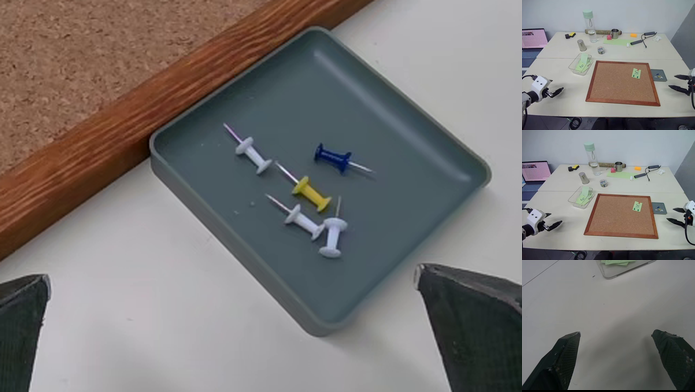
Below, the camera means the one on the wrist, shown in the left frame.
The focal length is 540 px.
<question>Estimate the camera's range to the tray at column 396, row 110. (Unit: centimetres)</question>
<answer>About 20.7 centimetres</answer>
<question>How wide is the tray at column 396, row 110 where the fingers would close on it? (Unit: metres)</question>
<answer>About 0.090 metres</answer>
